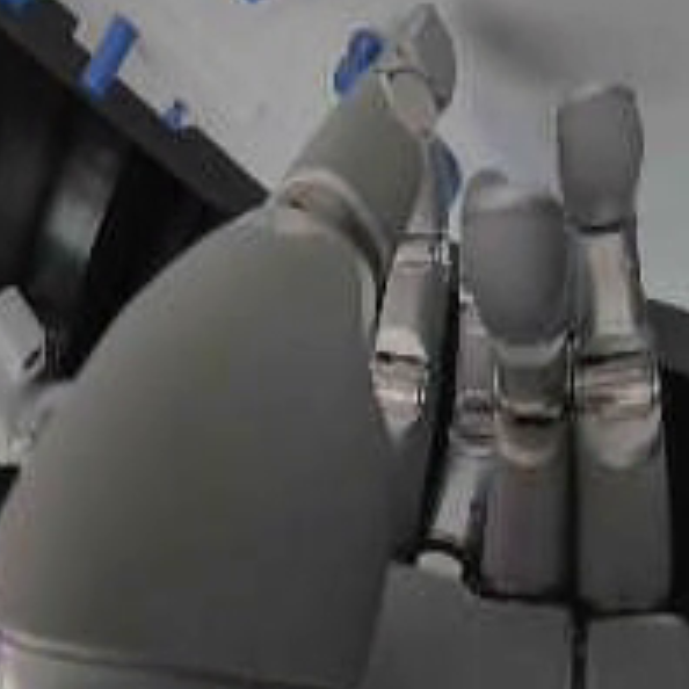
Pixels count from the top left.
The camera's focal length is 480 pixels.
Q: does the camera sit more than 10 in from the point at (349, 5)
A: nope
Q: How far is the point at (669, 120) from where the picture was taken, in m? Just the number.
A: 0.104
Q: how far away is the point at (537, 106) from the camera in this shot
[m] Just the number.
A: 0.132
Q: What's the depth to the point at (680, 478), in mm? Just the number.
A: 416
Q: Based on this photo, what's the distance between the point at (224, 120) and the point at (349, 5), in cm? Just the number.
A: 18.2
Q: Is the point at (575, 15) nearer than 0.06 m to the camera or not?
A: nope
